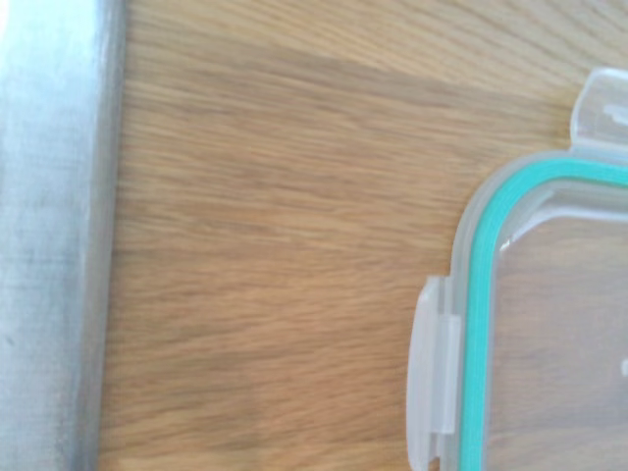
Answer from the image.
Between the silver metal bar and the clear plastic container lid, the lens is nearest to the silver metal bar.
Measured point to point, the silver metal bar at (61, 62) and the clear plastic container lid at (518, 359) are 15 cm apart.
